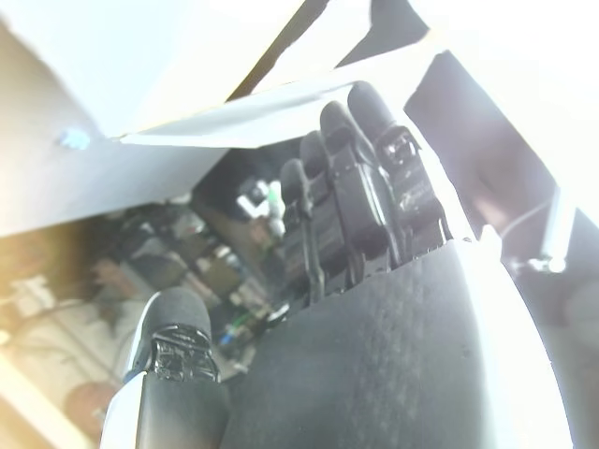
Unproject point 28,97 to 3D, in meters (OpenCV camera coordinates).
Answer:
(-0.259, -0.126, 0.265)

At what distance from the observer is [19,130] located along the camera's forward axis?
0.937 ft

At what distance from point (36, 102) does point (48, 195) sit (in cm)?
16.7

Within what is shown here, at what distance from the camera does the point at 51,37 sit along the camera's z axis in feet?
0.39

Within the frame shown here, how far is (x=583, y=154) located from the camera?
371 mm

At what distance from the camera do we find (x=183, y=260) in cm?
223.2

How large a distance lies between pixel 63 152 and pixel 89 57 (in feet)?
1.04

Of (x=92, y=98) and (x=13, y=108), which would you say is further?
(x=13, y=108)

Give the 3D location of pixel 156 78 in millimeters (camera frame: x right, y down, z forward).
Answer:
(-62, -61, 115)

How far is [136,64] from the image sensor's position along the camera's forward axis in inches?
4.52

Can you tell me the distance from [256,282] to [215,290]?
299mm

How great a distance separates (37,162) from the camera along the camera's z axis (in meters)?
0.34

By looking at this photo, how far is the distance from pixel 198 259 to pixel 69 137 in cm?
201.7

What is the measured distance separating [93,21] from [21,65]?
0.21m

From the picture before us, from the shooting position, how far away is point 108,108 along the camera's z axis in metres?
0.12

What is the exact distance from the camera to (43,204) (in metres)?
0.40

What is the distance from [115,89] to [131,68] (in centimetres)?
1.1

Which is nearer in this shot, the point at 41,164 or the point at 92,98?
the point at 92,98

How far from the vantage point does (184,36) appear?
10.9cm

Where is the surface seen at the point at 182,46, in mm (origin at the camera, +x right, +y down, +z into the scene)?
(-50, -70, 111)
